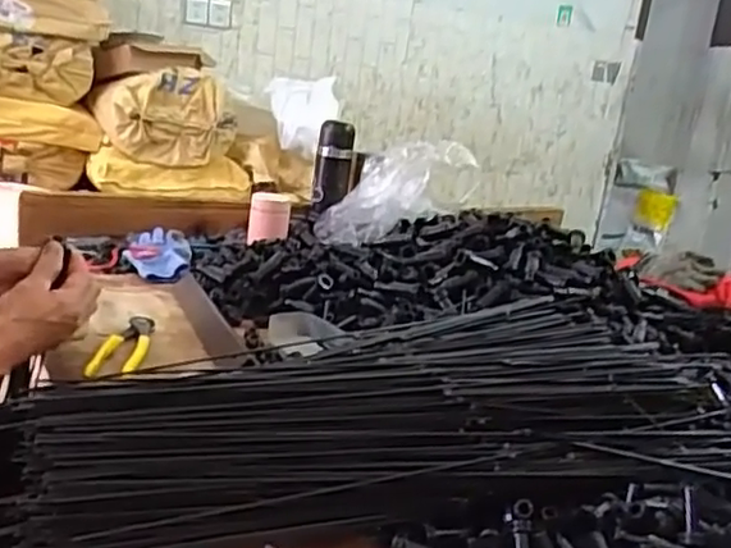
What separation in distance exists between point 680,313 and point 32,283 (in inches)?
30.93

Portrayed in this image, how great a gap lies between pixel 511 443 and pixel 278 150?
1.78 m

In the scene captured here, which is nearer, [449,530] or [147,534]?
[147,534]

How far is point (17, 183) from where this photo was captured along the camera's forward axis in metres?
2.00

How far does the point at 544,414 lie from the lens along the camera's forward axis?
0.62 meters

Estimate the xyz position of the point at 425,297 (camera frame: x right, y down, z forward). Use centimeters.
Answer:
(7.2, 2.8, 92.7)

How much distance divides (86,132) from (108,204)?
1113mm

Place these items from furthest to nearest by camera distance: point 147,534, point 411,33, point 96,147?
point 411,33 > point 96,147 > point 147,534

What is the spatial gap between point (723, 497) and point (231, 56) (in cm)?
247.9

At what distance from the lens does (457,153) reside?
48.17 inches

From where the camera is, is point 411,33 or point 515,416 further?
point 411,33

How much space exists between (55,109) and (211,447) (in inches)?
75.60

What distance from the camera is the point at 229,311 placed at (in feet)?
3.27

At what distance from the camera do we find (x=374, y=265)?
1.03m

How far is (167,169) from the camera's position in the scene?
86.70 inches

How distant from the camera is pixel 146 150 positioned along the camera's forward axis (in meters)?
2.16

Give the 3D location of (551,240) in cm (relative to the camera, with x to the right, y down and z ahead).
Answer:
(24.3, -4.4, 102.2)

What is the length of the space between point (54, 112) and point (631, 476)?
80.08 inches

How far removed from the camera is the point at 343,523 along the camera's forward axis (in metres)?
0.55

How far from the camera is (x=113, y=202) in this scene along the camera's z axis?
121.8cm

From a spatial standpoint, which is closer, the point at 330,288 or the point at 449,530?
the point at 449,530

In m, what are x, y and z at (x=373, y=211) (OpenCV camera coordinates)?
(0.012, -0.100, 1.260)

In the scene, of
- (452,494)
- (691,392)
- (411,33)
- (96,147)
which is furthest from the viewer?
(411,33)
